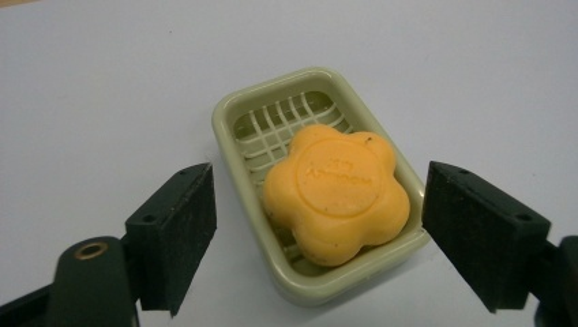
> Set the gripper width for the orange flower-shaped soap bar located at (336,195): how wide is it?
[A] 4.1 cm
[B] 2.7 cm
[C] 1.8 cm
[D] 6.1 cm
[D] 6.1 cm
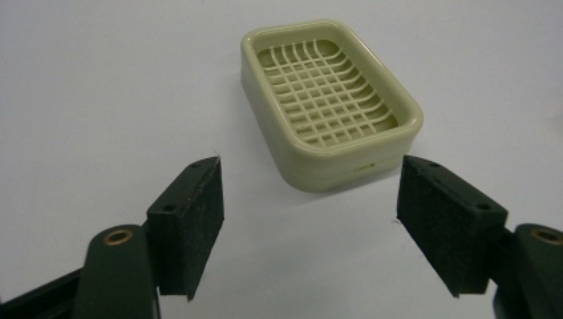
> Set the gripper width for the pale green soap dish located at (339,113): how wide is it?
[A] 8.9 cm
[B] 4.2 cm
[A] 8.9 cm
